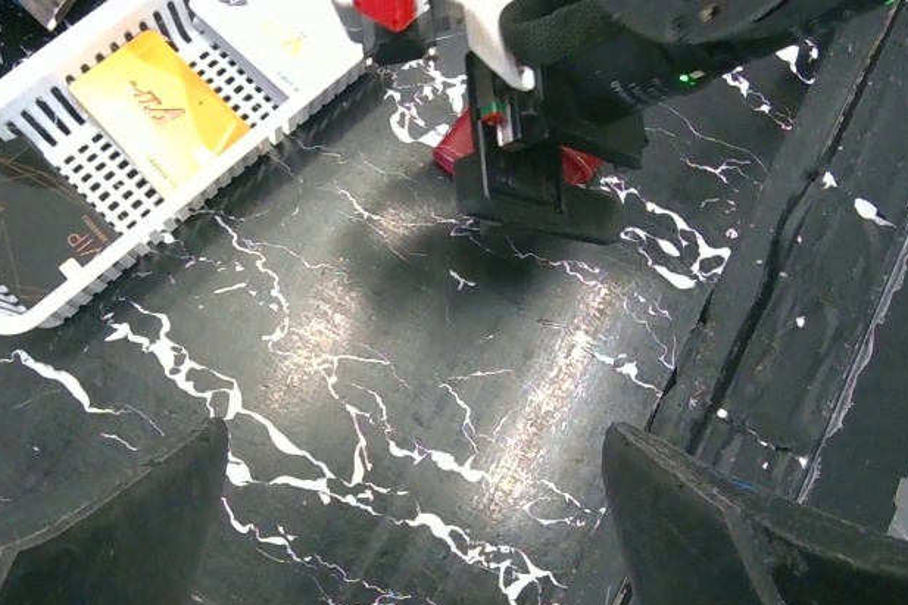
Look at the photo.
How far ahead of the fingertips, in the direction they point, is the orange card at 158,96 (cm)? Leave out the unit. 24.0
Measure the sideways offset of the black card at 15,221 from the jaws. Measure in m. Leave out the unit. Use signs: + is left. 0.204
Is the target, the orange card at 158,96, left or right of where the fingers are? left
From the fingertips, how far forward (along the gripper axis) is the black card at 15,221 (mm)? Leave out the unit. 176
